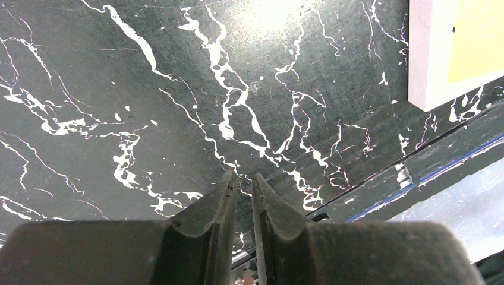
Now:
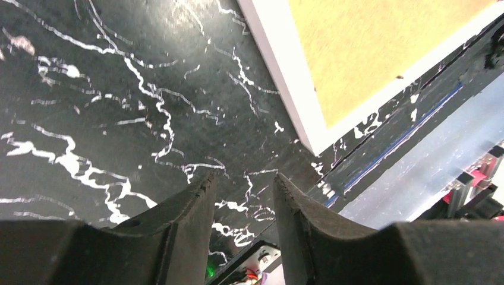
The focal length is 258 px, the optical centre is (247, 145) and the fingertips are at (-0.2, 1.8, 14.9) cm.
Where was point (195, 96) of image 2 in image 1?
[329, 19]
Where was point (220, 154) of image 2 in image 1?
[326, 90]
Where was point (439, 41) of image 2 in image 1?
out of view
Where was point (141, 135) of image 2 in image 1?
[274, 45]
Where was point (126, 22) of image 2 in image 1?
out of view
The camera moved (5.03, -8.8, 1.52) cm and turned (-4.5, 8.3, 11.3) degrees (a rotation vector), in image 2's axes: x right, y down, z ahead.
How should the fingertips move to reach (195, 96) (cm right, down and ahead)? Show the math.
Same point in image 1: (329, 19)
Lens distortion: small
Without the rotation = (329, 19) rotated by (4.5, -8.3, -11.3) degrees = (264, -13)
Shift in y = -13 − 96 = -109 px
Pixels from centre = -13 − 145 = -158 px
Depth = (focal length × move down − pixels from centre × move ahead) / shift = (258 × (-8.8) − (-158) × 1.52) / (-109) = (-2270.4 − (-240.16)) / (-109) = -2030.24 / (-109) = 18.6 cm
Right of the camera = (x − centre x) × depth / focal length = (195 − 247) × 18.6 / 258 = -3.7 cm
Down from the camera = (y − centre y) × depth / focal length = (96 − 145) × 18.6 / 258 = -3.5 cm
Offset = (right, down, depth) − fingertips = (-3.7, -3.5, 18.6) − (-0.2, 1.8, 14.9) = (-3.5, -5.3, 3.7) cm
Between the fingers? no
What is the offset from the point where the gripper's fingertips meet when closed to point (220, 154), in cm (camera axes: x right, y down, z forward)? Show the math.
Same point in image 1: (326, 90)
Lens distortion: small
Without the rotation = (326, 90) rotated by (4.5, -8.3, -11.3) degrees = (274, 60)
Shift in y = 60 − 154 = -94 px
Pixels from centre = 60 − 145 = -85 px
Depth = (focal length × move down − pixels from centre × move ahead) / shift = (258 × (-8.8) − (-85) × 1.52) / (-94) = (-2270.4 − (-129.2)) / (-94) = -2141.2 / (-94) = 22.8 cm
Right of the camera = (x − centre x) × depth / focal length = (220 − 247) × 22.8 / 258 = -2.4 cm
Down from the camera = (y − centre y) × depth / focal length = (154 − 145) × 22.8 / 258 = 0.8 cm
Offset = (right, down, depth) − fingertips = (-2.4, 0.8, 22.8) − (-0.2, 1.8, 14.9) = (-2.2, -1.0, 7.9) cm
Between the fingers? no
